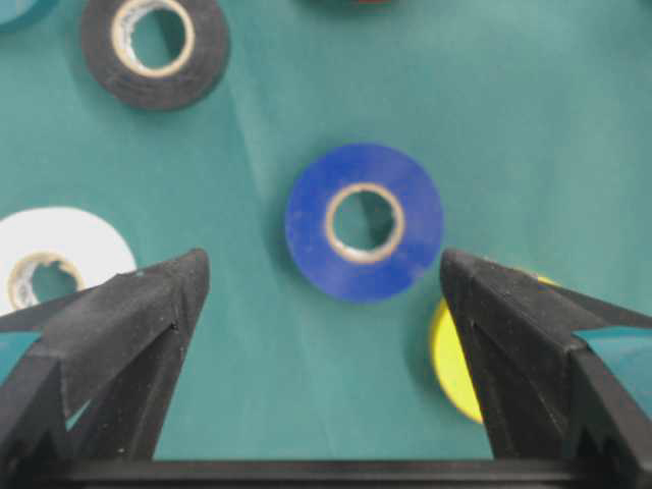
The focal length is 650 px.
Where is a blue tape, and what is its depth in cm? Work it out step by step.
Pixel: (307, 224)
Edge pixels: (286, 238), (440, 205)
Size in pixels = sqrt((440 - 286)^2 + (238 - 205)^2) = 157 px
True size ≈ 7.5 cm
Depth = focal length * true size / size in pixels = 650 * 7.5 / 157 = 31.1 cm
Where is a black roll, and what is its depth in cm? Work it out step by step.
Pixel: (205, 60)
Edge pixels: (83, 55), (229, 55)
Size in pixels = 229 - 83 = 146 px
True size ≈ 6.8 cm
Depth = focal length * true size / size in pixels = 650 * 6.8 / 146 = 30.3 cm
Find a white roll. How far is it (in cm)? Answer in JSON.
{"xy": [82, 238], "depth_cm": 30.5}
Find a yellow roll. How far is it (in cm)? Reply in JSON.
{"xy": [448, 356], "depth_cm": 31.1}
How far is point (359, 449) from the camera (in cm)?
33.4
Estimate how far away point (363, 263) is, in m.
0.312
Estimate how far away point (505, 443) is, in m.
0.129
